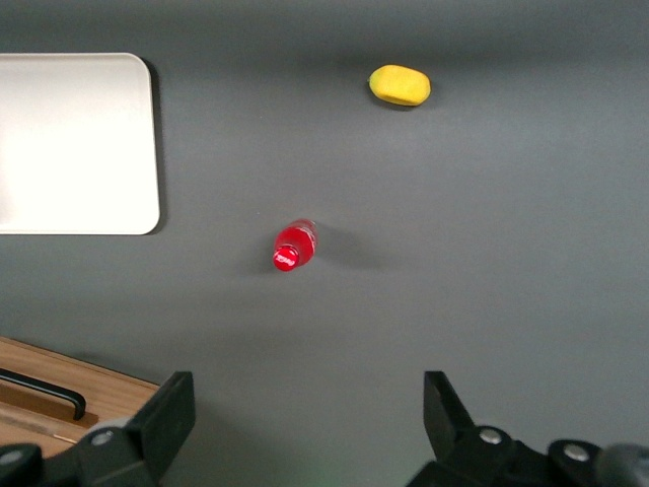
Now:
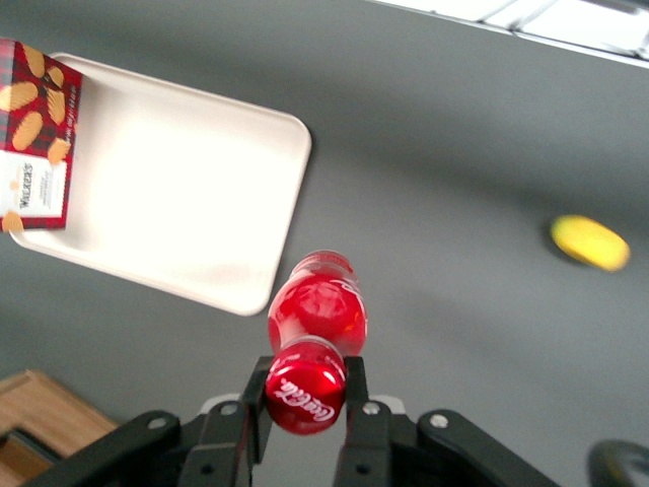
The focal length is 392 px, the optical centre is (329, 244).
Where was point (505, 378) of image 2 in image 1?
[373, 224]
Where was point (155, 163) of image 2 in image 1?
[30, 128]
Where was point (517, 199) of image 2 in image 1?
[336, 68]
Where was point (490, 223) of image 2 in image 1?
[319, 96]
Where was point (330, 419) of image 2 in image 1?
moved
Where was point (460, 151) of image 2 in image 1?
[276, 41]
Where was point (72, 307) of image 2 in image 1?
[6, 271]
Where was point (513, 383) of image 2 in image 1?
[381, 225]
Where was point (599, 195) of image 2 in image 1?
[403, 43]
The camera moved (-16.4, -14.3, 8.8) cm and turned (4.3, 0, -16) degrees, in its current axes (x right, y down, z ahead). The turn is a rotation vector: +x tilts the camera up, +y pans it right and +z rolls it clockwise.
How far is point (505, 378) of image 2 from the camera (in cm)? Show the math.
Match in image 1: (373, 224)
Lens distortion: small
Corrected for the turn = (373, 224) rotated by (-4.3, 0, 16) degrees = (373, 266)
Shift in x = 373 − 505 = -132 px
Pixels from centre = 373 − 329 = 44 px
Depth = (focal length × move right − pixels from centre × move ahead) ÷ shift = (392 × (-16.4) − 44 × 8.8) ÷ (-132) = (-6428.8 − 387.2) ÷ (-132) = -6816 ÷ (-132) = 51.6 cm
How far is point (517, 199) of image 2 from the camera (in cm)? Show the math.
Match in image 1: (336, 68)
Lens distortion: small
Corrected for the turn = (336, 68) rotated by (-4.3, 0, 16) degrees = (379, 110)
Shift in x = 379 − 517 = -138 px
Pixels from centre = 379 − 329 = 50 px
Depth = (focal length × move right − pixels from centre × move ahead) ÷ shift = (392 × (-16.4) − 50 × 8.8) ÷ (-138) = (-6428.8 − 440) ÷ (-138) = -6868.8 ÷ (-138) = 49.8 cm
